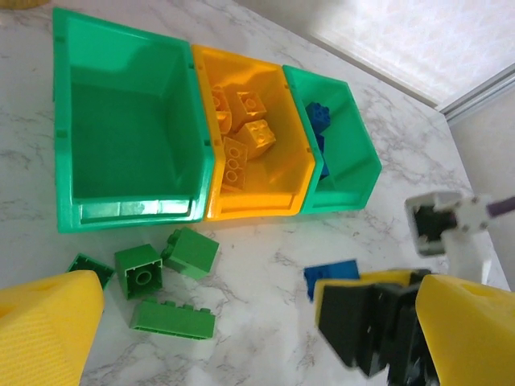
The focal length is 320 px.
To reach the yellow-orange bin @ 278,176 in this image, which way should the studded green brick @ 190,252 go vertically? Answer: up
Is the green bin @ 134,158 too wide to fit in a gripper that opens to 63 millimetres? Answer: yes
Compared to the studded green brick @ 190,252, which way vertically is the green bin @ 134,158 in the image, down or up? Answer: up
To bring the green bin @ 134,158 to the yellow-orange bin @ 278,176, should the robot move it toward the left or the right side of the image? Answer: right
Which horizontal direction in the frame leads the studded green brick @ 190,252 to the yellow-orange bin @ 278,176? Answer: right
